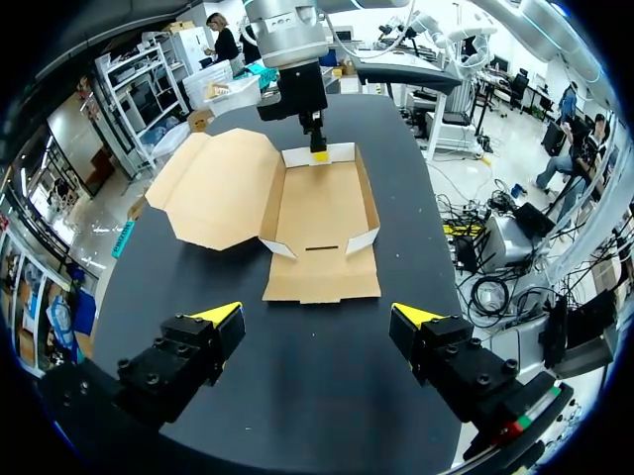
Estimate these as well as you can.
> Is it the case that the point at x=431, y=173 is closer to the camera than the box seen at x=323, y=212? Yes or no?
no
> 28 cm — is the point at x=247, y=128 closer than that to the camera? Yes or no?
no
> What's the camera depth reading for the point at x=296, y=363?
approx. 20.0 cm
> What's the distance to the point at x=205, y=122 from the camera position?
approx. 156.9 cm
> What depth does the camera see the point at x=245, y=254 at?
approx. 29.1 cm
